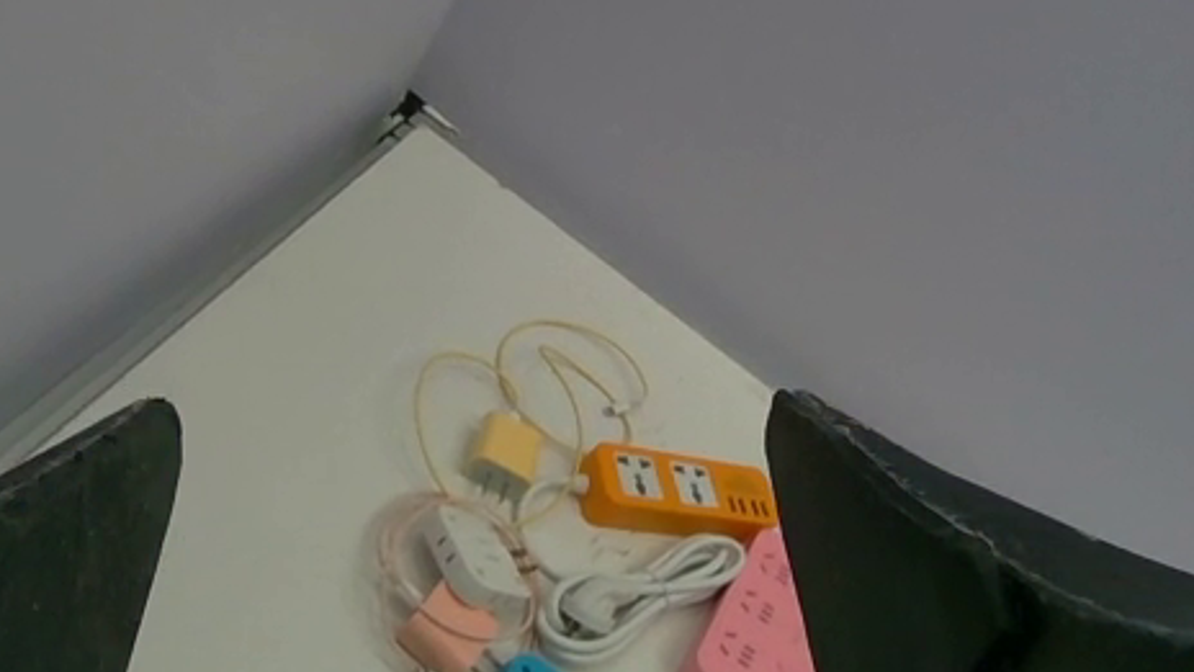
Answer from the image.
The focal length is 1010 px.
The white socket adapter — how long is it? Give it in mm. Leave out the unit.
Answer:
72
need distance the white socket adapter @ (472, 554) to the orange power strip @ (644, 490)
Give it in mm. Leave out the unit.
Answer:
160
Could a parallel gripper set to 55 mm close around the yellow plug @ (500, 469)?
Answer:
yes
Any idea how far the pink triangular socket block @ (752, 650) is from the yellow plug @ (500, 469)? Give it in mm. Leave out the unit.
Answer:
194
distance from camera to the orange power strip? Give it in mm. Leave out the unit.
Answer:
683
